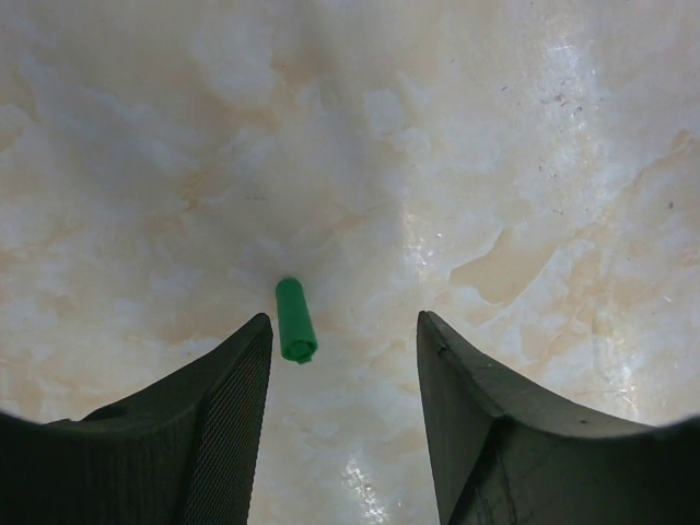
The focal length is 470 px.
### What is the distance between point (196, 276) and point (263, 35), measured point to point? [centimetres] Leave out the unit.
9.1

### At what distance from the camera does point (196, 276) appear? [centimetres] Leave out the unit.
18.5

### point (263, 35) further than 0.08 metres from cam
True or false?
True.

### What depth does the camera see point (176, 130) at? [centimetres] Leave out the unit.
16.2

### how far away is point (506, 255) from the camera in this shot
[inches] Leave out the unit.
7.4

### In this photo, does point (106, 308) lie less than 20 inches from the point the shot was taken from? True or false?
True.

